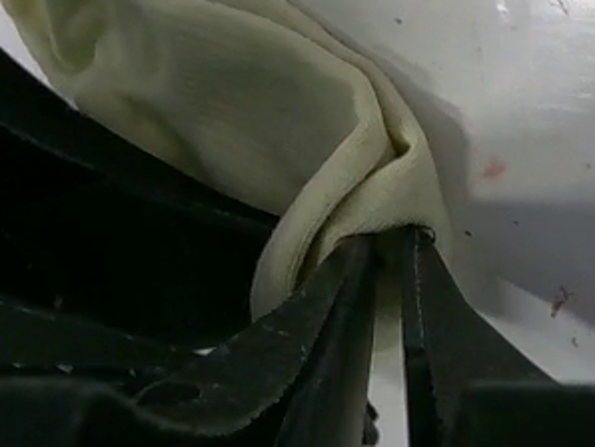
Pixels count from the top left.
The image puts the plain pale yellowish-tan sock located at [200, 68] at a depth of 16.6 cm.
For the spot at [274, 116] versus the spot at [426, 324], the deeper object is the spot at [274, 116].
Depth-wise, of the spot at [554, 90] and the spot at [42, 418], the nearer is the spot at [42, 418].
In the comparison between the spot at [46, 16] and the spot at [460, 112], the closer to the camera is the spot at [460, 112].
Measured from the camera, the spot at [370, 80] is 14.3 cm away.
